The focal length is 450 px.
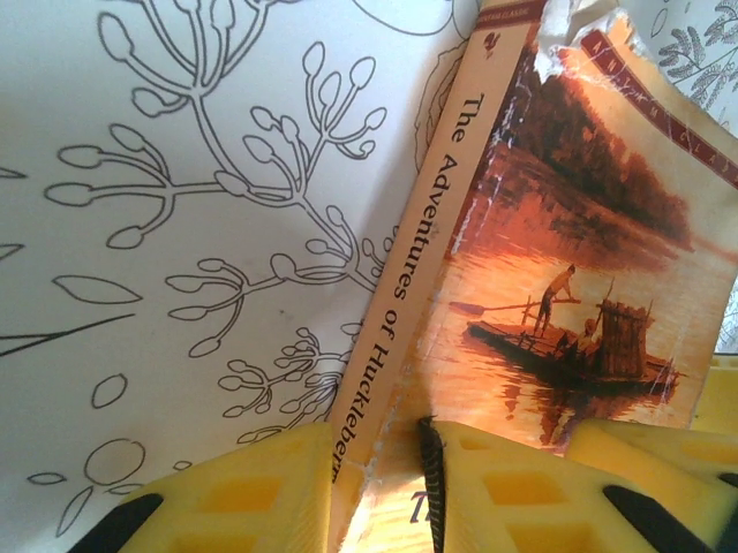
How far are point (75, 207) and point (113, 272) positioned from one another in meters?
0.011

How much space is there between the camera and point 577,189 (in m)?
0.093

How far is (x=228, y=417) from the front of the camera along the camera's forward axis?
8.6cm

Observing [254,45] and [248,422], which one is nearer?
[254,45]

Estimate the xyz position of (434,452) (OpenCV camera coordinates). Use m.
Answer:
(0.012, 0.034, 0.086)

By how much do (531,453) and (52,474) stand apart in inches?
3.05

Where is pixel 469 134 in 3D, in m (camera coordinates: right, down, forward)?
(0.018, -0.027, 0.084)

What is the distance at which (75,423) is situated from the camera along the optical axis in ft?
0.231

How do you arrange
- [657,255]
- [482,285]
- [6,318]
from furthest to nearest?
[657,255], [482,285], [6,318]

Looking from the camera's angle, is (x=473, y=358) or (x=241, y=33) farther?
(x=473, y=358)

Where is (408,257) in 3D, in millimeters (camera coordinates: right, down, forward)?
(7, -4, 90)

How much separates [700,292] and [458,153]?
93mm

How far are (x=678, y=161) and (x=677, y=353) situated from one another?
0.059 metres

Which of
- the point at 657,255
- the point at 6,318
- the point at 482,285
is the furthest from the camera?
the point at 657,255

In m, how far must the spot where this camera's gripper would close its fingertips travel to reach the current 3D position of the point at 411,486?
0.012

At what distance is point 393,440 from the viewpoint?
89 millimetres

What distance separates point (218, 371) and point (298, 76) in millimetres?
53

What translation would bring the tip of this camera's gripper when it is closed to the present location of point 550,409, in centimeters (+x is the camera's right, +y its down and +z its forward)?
(4.2, -0.2, 1.7)

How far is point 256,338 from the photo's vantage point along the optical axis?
8.4 centimetres

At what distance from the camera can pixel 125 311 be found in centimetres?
7.0

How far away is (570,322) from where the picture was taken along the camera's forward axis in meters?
0.104

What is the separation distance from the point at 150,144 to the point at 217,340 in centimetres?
3.4

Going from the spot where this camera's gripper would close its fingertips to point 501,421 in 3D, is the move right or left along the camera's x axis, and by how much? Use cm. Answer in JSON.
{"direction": "right", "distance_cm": 2.8}

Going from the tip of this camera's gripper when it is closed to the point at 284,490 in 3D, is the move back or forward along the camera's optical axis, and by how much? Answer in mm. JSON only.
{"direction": "back", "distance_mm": 28}

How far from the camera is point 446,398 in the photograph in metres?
0.092

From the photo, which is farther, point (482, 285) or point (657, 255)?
point (657, 255)

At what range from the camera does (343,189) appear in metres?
0.085
